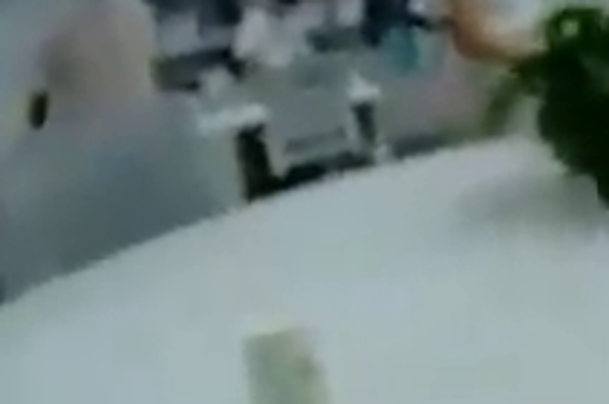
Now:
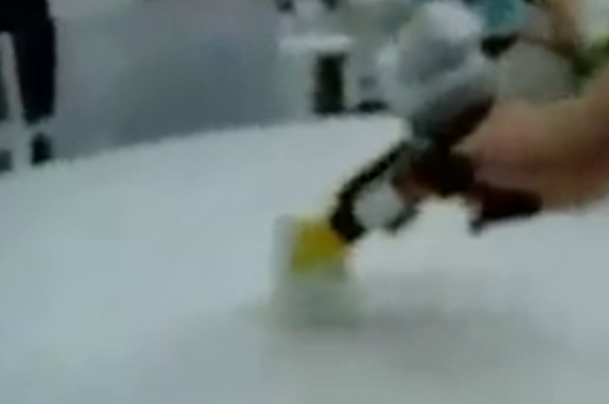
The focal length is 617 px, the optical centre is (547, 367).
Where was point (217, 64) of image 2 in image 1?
[143, 171]
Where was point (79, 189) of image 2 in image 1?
[42, 318]
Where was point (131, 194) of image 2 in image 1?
[88, 324]
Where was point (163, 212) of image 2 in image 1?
[124, 338]
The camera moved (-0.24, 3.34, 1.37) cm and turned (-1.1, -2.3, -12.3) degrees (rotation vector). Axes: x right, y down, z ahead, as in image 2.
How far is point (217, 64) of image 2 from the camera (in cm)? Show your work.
Match in image 1: (143, 171)
Lens distortion: too large to triangulate
Estimated depth ≈ 91.0 cm
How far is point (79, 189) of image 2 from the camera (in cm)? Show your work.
Match in image 1: (42, 318)
Lens distortion: too large to triangulate
Estimated depth ≈ 65.1 cm
